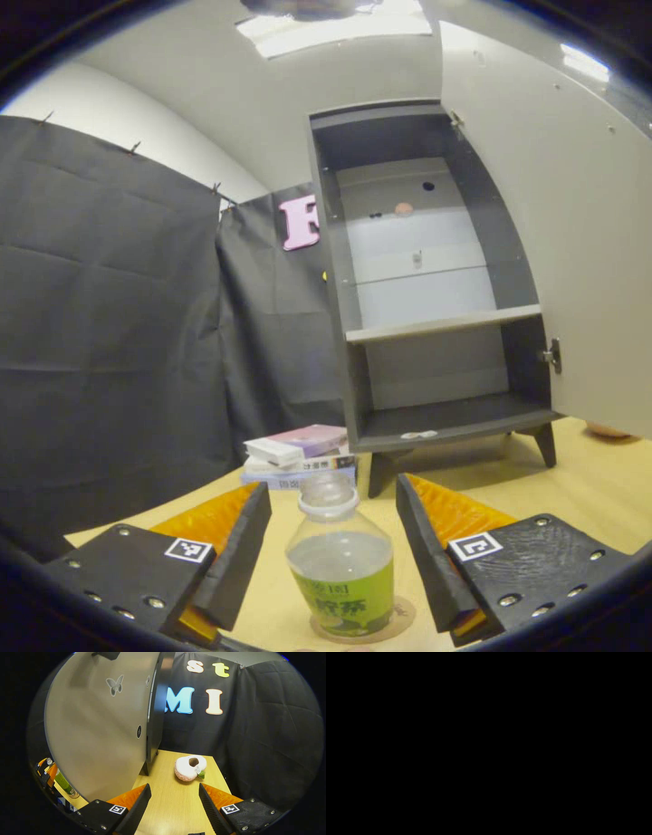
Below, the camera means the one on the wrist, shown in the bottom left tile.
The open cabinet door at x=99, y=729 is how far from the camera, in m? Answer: The open cabinet door at x=99, y=729 sits about 0.115 m away.
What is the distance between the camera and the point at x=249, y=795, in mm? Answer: Roughly 456 mm.
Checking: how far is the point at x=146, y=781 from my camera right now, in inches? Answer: Its depth is about 18.0 in.
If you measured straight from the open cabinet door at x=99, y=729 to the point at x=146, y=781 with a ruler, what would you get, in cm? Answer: Around 41.4 cm, point to point.
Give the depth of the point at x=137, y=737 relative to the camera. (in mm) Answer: Maybe 286 mm.
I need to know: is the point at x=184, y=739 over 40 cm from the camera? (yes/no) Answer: yes
